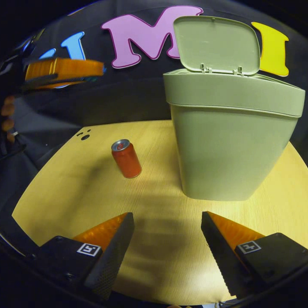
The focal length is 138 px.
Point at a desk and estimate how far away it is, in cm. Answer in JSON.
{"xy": [156, 252], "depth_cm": 21.8}
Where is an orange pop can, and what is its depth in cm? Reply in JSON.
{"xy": [126, 158], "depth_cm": 34.7}
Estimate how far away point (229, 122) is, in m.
0.145
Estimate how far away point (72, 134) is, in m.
0.810
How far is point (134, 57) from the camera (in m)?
0.347
